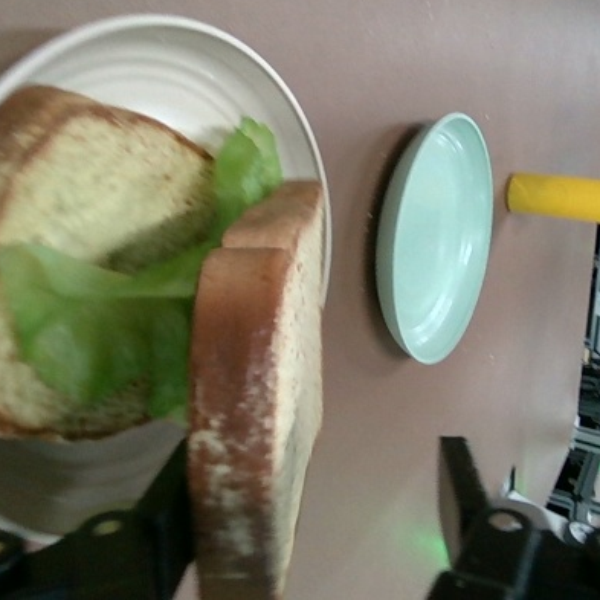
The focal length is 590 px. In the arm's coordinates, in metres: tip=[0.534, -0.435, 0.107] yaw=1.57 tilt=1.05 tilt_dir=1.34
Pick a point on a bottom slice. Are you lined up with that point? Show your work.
Bottom slice: pixel (52, 196)
Going straight down, the gripper lands at: (124, 387)
Offset right in the image ≈ -0.019 m
Offset up in the image ≈ 0.072 m
Image right, in the arm's axes = (cos(yaw), sin(yaw)) = (cos(1.57), sin(1.57)) = (0.001, 1.000)
Image up, in the arm's axes = (-sin(yaw), cos(yaw)) = (-1.000, 0.001)
Move = offset right × image right + offset up × image up = -0.019 × (0.001, 1.000) + 0.072 × (-1.000, 0.001) = (-0.072, -0.019) m
New position = tip + move = (0.534, -0.435) + (-0.072, -0.019) = (0.462, -0.454) m
Distance to move = √((-0.072)² + (-0.019)²) = 0.074 m
Lined up (within 0.02 m)? 0.074 ≥ 0.02, so no
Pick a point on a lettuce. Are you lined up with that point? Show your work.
Lettuce: pixel (98, 319)
Going straight down, the gripper lands at: (124, 387)
Offset right in the image ≈ -0.008 m
Offset up in the image ≈ 0.030 m
Image right, in the arm's axes = (cos(yaw), sin(yaw)) = (cos(1.57), sin(1.57)) = (0.001, 1.000)
Image up, in the arm's axes = (-sin(yaw), cos(yaw)) = (-1.000, 0.001)
Move = offset right × image right + offset up × image up = -0.008 × (0.001, 1.000) + 0.030 × (-1.000, 0.001) = (-0.030, -0.008) m
New position = tip + move = (0.534, -0.435) + (-0.030, -0.008) = (0.504, -0.443) m
Distance to move = √((-0.030)² + (-0.008)²) = 0.031 m
Lined up (within 0.02 m)? 0.031 ≥ 0.02, so no
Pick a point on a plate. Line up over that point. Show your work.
Plate: pixel (159, 58)
Going straight down, the gripper lands at: (124, 387)
Offset right in the image ≈ 0.047 m
Offset up in the image ≈ 0.109 m
Image right, in the arm's axes = (cos(yaw), sin(yaw)) = (cos(1.57), sin(1.57)) = (0.001, 1.000)
Image up, in the arm's axes = (-sin(yaw), cos(yaw)) = (-1.000, 0.001)
Move = offset right × image right + offset up × image up = 0.047 × (0.001, 1.000) + 0.109 × (-1.000, 0.001) = (-0.109, 0.047) m
New position = tip + move = (0.534, -0.435) + (-0.109, 0.047) = (0.425, -0.388) m
Distance to move = √((-0.109)² + 0.047²) = 0.119 m
Already lined up (within 0.02 m)? 0.119 ≥ 0.02, so no
